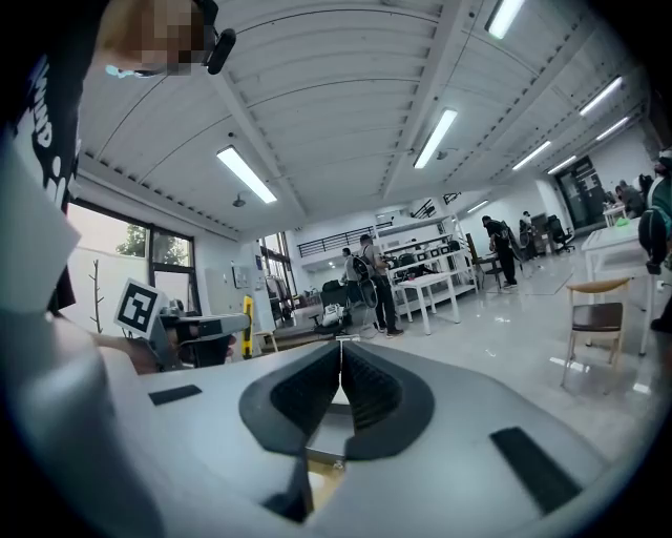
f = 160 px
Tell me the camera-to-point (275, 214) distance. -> 3.56 metres from the camera.
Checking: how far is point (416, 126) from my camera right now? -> It's about 1.59 metres away.
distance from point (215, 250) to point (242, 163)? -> Estimated: 2.42 metres.
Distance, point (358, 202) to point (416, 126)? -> The distance is about 2.24 metres.
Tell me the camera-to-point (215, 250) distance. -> The camera is 3.00 metres from point (215, 250).
